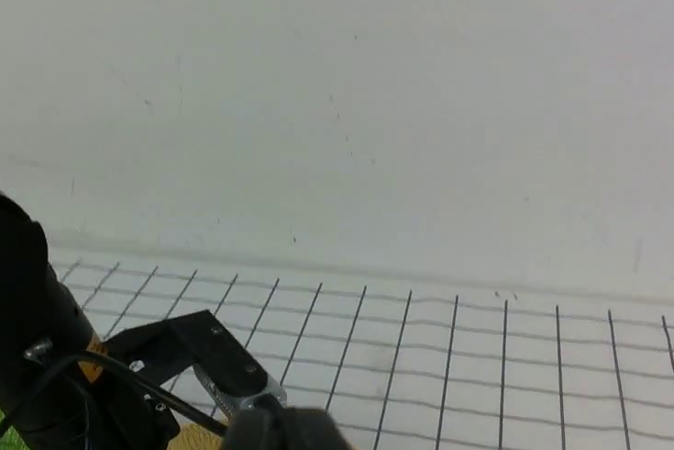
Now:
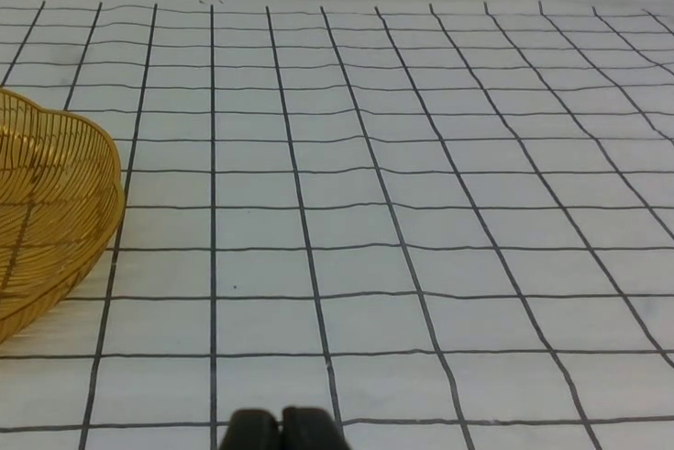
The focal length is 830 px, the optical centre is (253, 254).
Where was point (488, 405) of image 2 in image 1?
out of view
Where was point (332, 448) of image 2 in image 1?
on the gripper
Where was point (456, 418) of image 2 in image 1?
out of view
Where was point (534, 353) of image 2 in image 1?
out of view
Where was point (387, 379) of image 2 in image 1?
out of view
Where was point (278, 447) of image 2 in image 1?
on the gripper
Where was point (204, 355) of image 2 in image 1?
out of view
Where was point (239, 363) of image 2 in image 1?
out of view
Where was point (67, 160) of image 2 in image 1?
out of view
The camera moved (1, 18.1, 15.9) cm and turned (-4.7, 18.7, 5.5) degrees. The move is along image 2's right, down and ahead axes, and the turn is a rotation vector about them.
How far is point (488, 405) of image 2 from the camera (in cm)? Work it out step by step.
Match in image 1: out of view, so can't triangulate
Depth: about 32.7 cm
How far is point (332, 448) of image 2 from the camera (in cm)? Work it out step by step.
Match in image 1: it moves with the camera, so can't triangulate
Depth: about 10.1 cm
